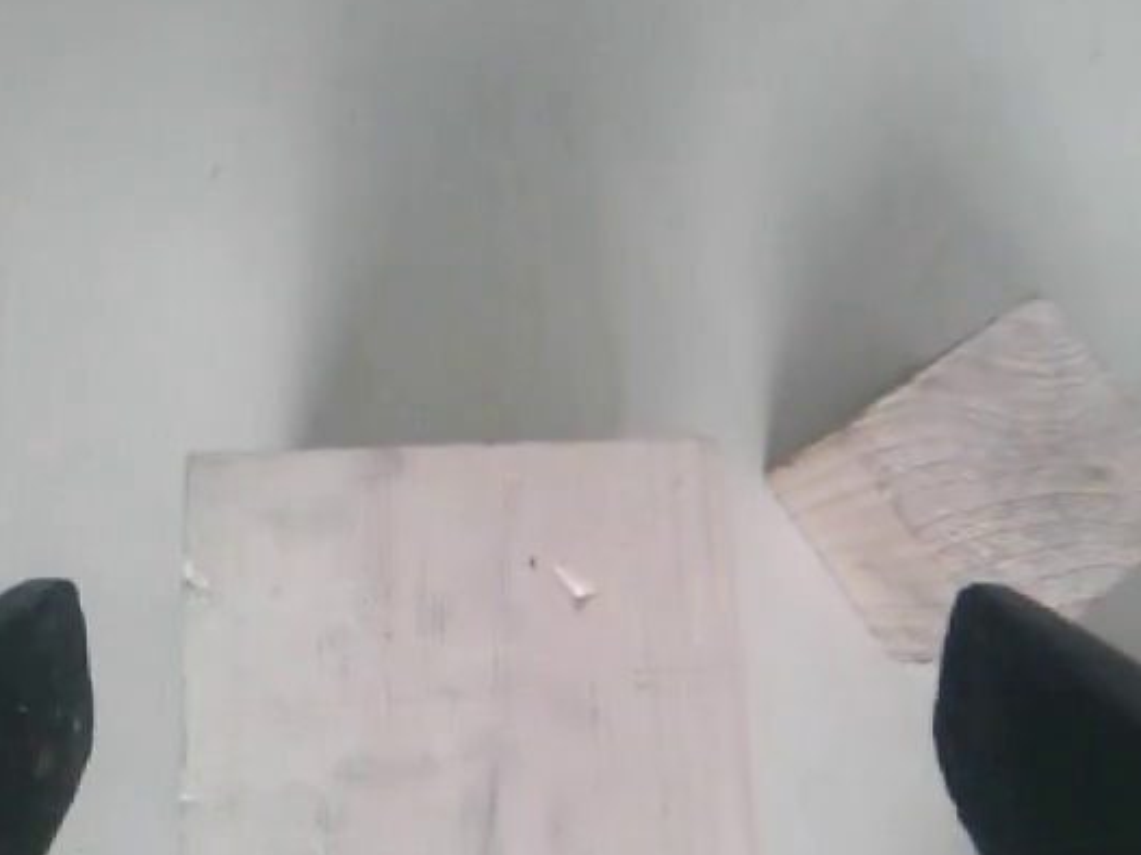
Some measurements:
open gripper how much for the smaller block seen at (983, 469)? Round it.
It measures about 7 centimetres.

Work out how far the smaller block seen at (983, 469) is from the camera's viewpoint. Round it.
19 centimetres, roughly.

